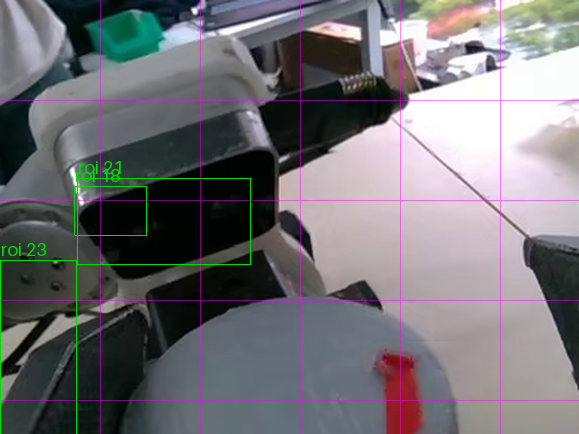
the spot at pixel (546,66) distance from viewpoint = 620 mm
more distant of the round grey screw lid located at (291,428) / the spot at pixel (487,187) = the spot at pixel (487,187)
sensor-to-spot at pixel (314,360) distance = 90 mm
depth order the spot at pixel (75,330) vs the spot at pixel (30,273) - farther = the spot at pixel (30,273)
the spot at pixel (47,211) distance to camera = 221 mm
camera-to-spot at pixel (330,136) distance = 174 mm
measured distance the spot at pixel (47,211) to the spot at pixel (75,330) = 153 mm
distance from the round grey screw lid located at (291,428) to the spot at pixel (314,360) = 12 mm
